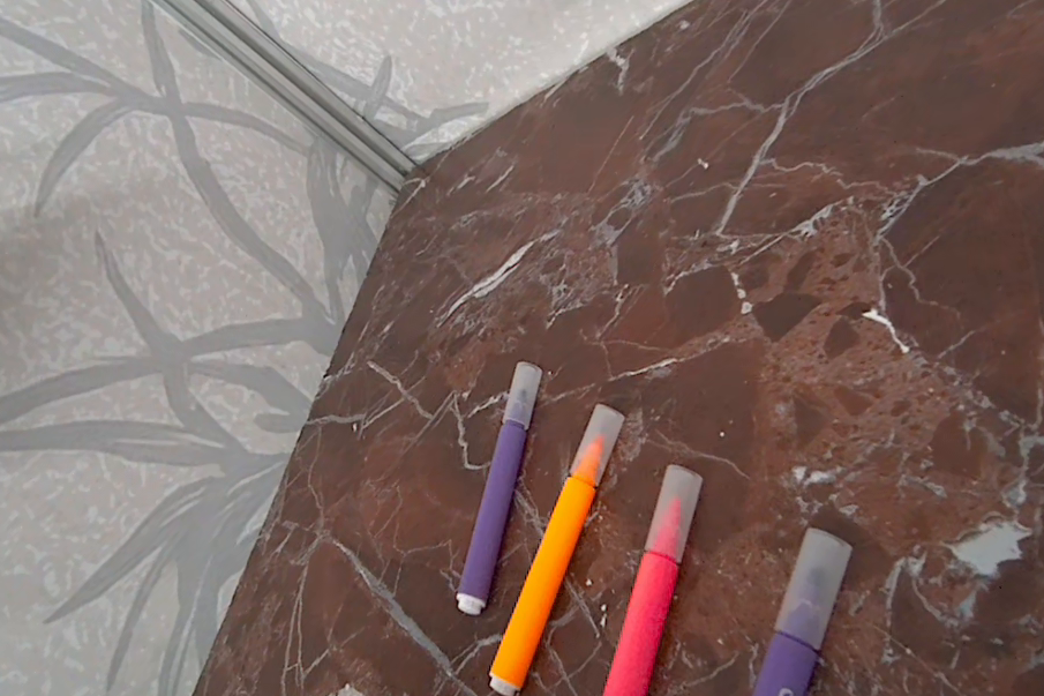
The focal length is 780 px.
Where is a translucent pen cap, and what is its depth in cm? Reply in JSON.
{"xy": [824, 558], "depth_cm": 27.0}
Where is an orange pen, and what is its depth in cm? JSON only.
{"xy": [547, 571], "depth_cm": 36.7}
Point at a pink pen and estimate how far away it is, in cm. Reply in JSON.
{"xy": [678, 491], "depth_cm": 33.2}
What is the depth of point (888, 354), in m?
0.300
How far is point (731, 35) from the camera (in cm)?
48.3
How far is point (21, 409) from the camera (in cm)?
62.7
